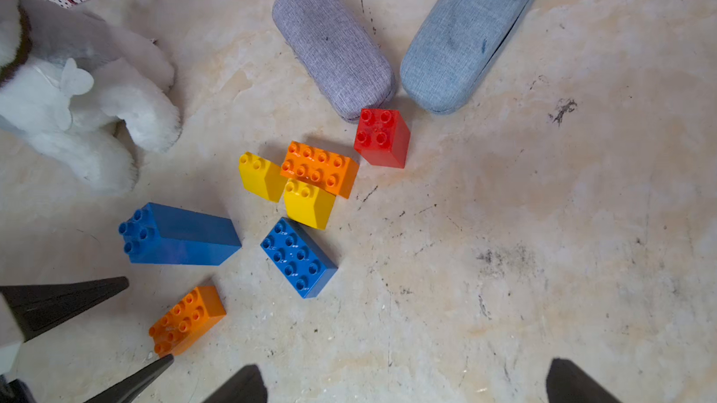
If the yellow brick at (308,202) were moved slightly rightward in the frame, would it get farther from the long blue brick at (167,235) in the image?

yes

If a hook dragged the orange brick at (196,314) horizontally until it lined up with the picture's centre, would it move right or left?

right

Printing this photo line by line beginning at the top, would the orange brick at (196,314) start printing earlier than the long blue brick at (167,235)?

no

To shift a digital zoom from framing the yellow brick at (308,202) to framing the orange brick at (196,314), which horizontal direction must the view pan in the image, left or right?

left

With col = 1 - int(2 * x / width), which index would the long blue brick at (167,235) get, column 0 or column 1?

column 1

